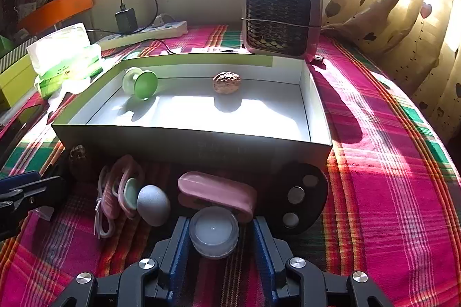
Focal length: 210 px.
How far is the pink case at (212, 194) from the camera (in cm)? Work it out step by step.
Physical size ≈ 4.6 cm
Edge pixels: (177, 184), (254, 206)
Apparent size = sqrt((254 - 177)^2 + (206 - 184)^2) = 80 px
Depth = focal length * physical size / apparent size = 210 * 4.6 / 80 = 12.1 cm
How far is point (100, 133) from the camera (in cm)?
15.1
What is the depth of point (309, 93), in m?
0.185
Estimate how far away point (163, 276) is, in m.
0.073
